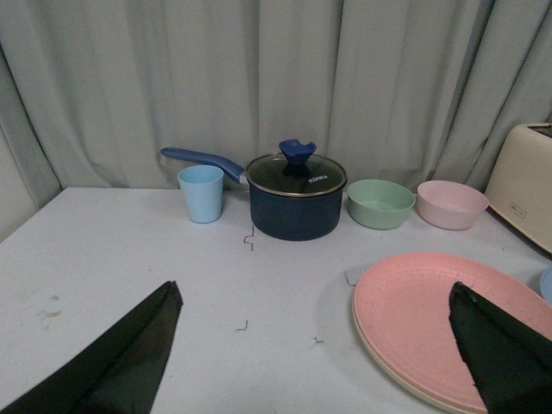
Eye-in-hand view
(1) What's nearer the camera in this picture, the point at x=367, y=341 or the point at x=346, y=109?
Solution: point at x=367, y=341
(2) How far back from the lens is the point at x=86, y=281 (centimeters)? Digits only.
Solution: 47.6
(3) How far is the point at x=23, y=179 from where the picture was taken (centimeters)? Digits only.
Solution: 59.9
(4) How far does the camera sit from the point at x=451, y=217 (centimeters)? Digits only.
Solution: 58.4
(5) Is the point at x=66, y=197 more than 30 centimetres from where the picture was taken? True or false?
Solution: True.
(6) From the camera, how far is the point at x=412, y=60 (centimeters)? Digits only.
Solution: 55.4
